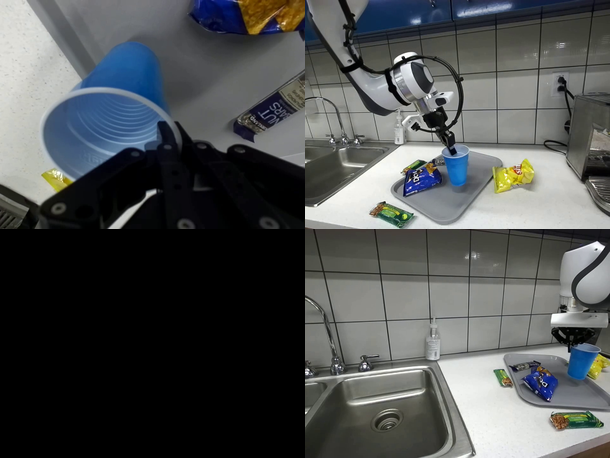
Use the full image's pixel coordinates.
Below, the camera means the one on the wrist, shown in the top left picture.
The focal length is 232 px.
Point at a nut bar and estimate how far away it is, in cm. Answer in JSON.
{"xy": [278, 106], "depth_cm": 27.6}
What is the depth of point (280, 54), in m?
0.255
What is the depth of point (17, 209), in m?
0.485
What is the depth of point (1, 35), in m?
0.280
